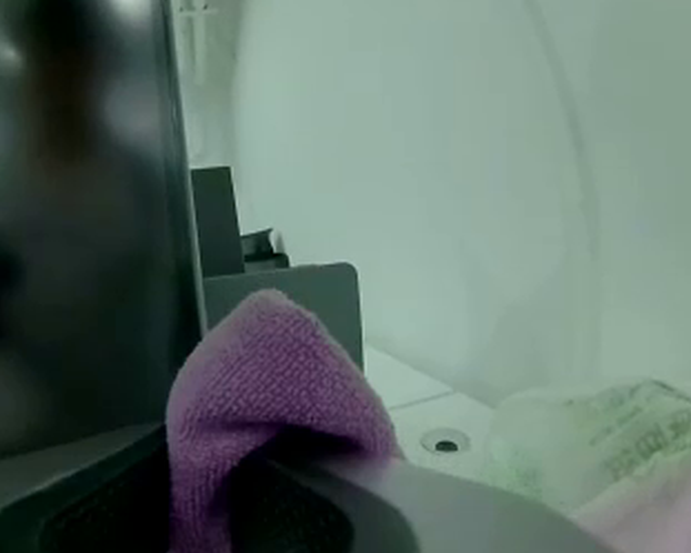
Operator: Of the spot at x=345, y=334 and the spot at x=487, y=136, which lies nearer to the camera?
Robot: The spot at x=345, y=334 and the spot at x=487, y=136 differ in depth, and the closer of them is the spot at x=345, y=334.
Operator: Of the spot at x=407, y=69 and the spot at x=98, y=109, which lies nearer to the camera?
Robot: The spot at x=407, y=69 and the spot at x=98, y=109 differ in depth, and the closer of them is the spot at x=98, y=109.
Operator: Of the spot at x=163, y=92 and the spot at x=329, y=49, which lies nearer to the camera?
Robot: The spot at x=163, y=92 and the spot at x=329, y=49 differ in depth, and the closer of them is the spot at x=163, y=92.
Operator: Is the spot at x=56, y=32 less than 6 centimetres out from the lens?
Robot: no
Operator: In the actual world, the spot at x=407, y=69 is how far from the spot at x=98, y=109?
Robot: The spot at x=407, y=69 and the spot at x=98, y=109 sit about 82.8 centimetres from each other.
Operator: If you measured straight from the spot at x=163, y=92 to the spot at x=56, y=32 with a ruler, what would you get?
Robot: The spot at x=163, y=92 and the spot at x=56, y=32 are 7.0 centimetres apart.
